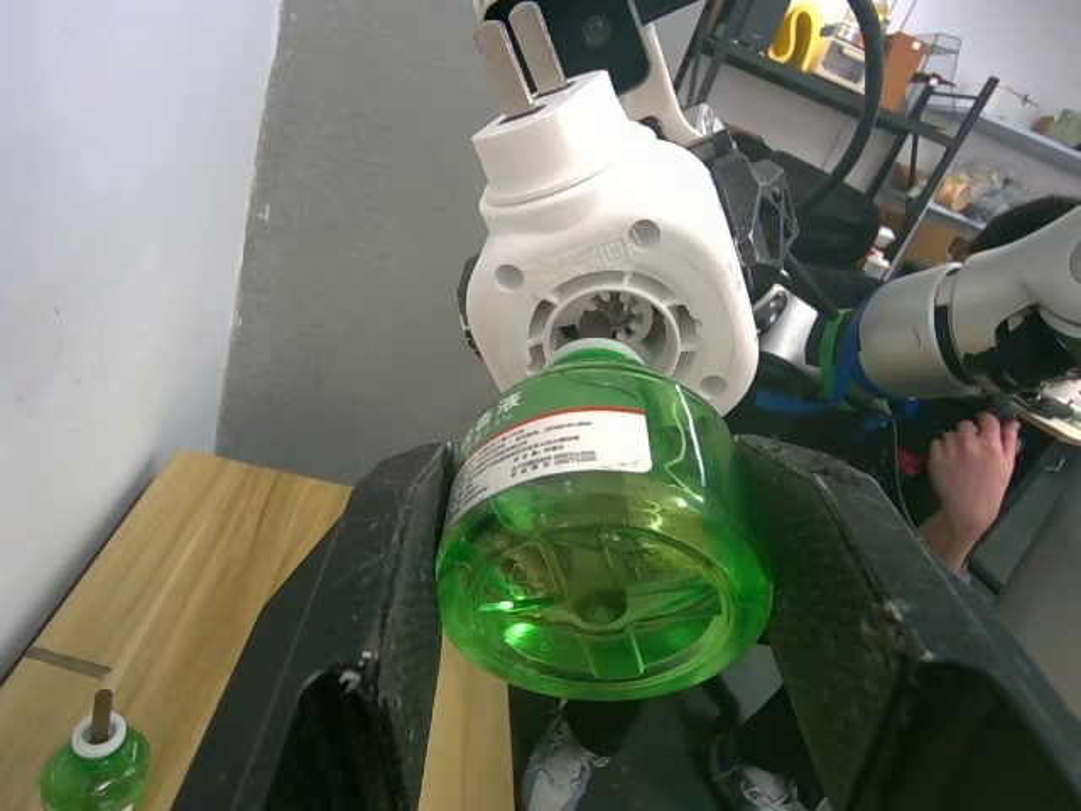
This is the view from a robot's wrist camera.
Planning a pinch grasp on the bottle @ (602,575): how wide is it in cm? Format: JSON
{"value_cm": 4.0}
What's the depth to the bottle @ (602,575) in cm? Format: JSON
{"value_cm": 8.4}
